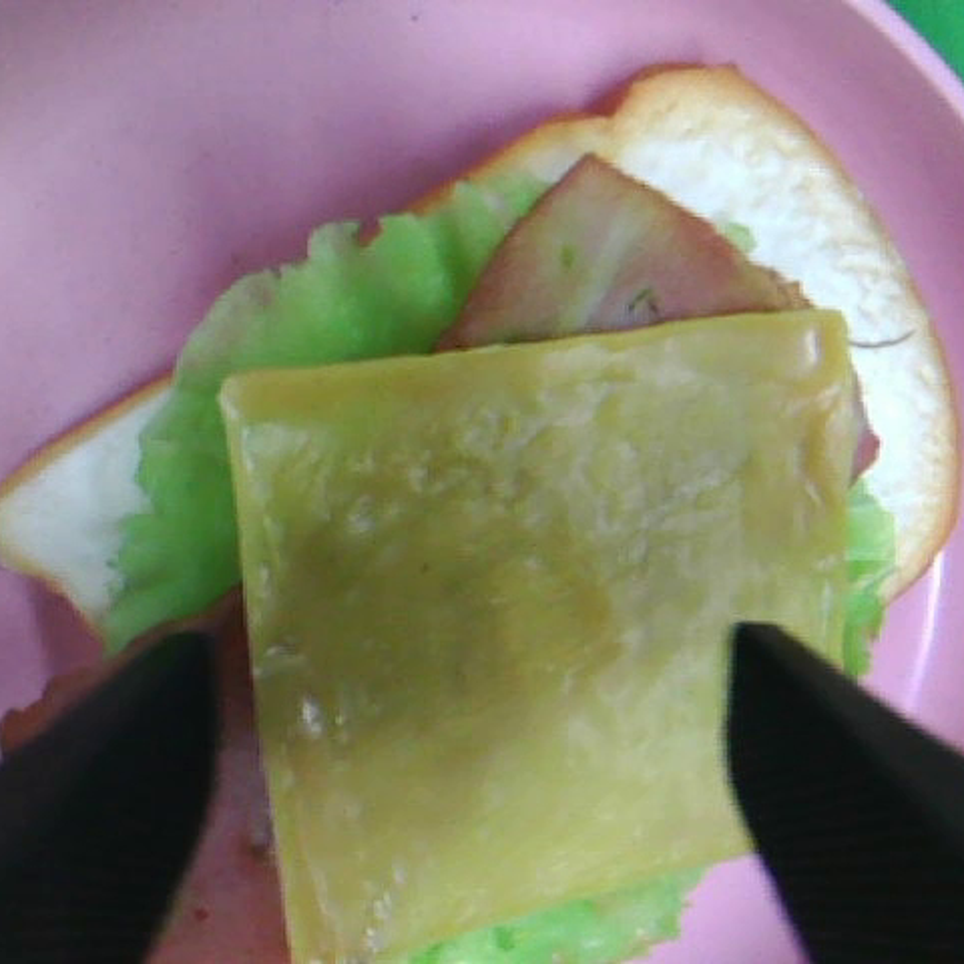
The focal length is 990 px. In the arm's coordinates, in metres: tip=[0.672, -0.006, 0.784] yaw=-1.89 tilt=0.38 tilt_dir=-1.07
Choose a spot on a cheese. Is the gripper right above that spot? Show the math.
Cheese: at (533, 625)
Where the gripper would land: (450, 678)
Error right in the picture ≈ 0.012 m
Error up in the picture ≈ 0.006 m
Picture right, in the arm's axes = (cos(yaw), sin(yaw)) = (cos(-1.89), sin(-1.89)) = (-0.314, -0.949)
Picture up, in the arm's axes = (-sin(yaw), cos(yaw)) = (0.949, -0.314)
Move = error right × picture right + error up × picture up = 0.012 × (-0.314, -0.949) + 0.006 × (0.949, -0.314) = (0.002, -0.013) m
Target = tip + move = (0.672, -0.006) + (0.002, -0.013) = (0.674, -0.019) m
Distance to move = √(0.002² + (-0.013)²) = 0.013 m
Lined up (within 0.02 m)? 0.013 < 0.02, so yes
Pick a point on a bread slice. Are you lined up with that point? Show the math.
Bread slice: at (734, 163)
Where the gripper would land: (450, 678)
Error right in the picture ≈ 0.047 m
Error up in the picture ≈ 0.071 m
Picture right, in the arm's axes = (cos(yaw), sin(yaw)) = (cos(-1.89), sin(-1.89)) = (-0.314, -0.949)
Picture up, in the arm's axes = (-sin(yaw), cos(yaw)) = (0.949, -0.314)
Move = error right × picture right + error up × picture up = 0.047 × (-0.314, -0.949) + 0.071 × (0.949, -0.314) = (0.053, -0.067) m
Target = tip + move = (0.672, -0.006) + (0.053, -0.067) = (0.725, -0.073) m
Distance to move = √(0.053² + (-0.067)²) = 0.085 m
Lined up (within 0.02 m)? 0.085 ≥ 0.02, so no
